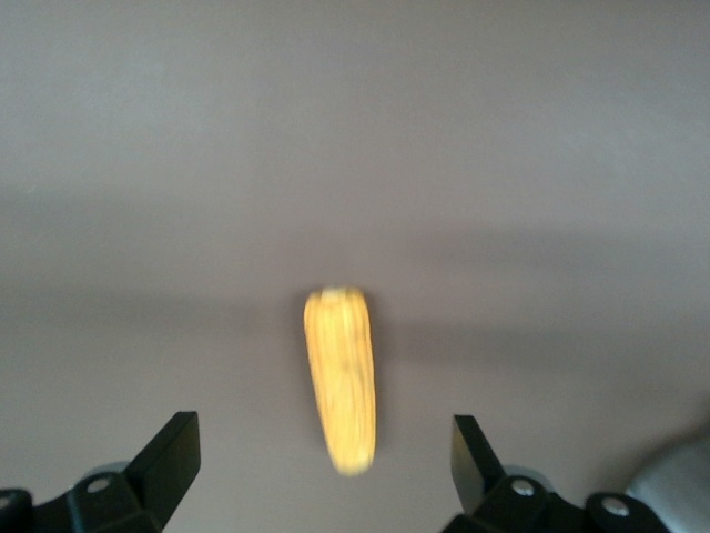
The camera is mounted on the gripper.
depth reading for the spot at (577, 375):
376 millimetres
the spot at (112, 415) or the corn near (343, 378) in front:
the corn near (343, 378)
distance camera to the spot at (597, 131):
324 millimetres
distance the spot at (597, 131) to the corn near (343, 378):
271 millimetres
